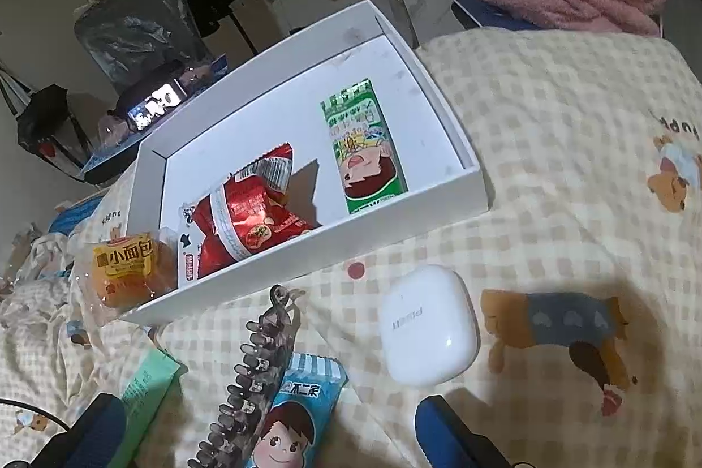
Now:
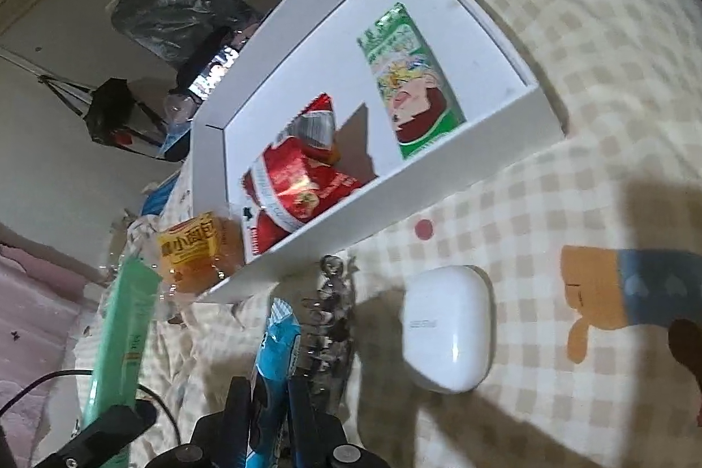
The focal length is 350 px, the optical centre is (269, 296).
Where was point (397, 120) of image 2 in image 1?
[348, 178]
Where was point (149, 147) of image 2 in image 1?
[69, 165]
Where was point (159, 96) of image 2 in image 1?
[95, 114]
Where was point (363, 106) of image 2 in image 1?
[315, 161]
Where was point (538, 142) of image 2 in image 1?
[467, 212]
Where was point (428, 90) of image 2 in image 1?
[381, 158]
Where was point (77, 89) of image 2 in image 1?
[19, 86]
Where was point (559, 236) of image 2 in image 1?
[480, 282]
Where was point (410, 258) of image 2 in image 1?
[340, 293]
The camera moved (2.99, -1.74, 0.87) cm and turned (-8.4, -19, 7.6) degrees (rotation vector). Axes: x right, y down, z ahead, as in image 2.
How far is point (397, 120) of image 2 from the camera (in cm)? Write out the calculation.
Match in image 1: (348, 178)
Lens distortion: too large to triangulate
Estimated depth ≈ 14.6 cm
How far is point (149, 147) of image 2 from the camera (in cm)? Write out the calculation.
Match in image 1: (69, 165)
Lens distortion: too large to triangulate
Estimated depth ≈ 149.1 cm
